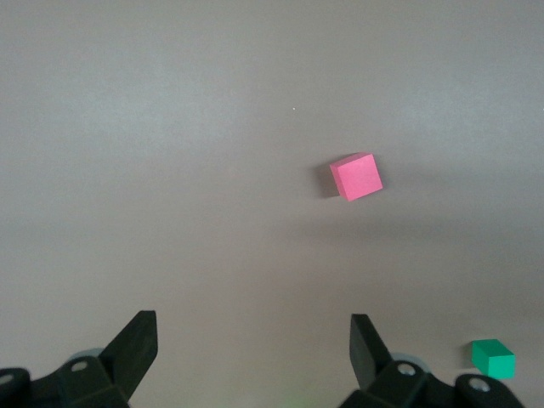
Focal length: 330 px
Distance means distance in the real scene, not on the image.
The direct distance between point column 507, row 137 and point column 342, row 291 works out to 0.402 metres.
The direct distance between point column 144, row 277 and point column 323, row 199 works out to 0.359 metres.
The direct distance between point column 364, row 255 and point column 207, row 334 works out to 0.335 metres.
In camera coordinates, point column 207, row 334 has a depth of 0.635 metres.
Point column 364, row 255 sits 0.610 metres from the camera.
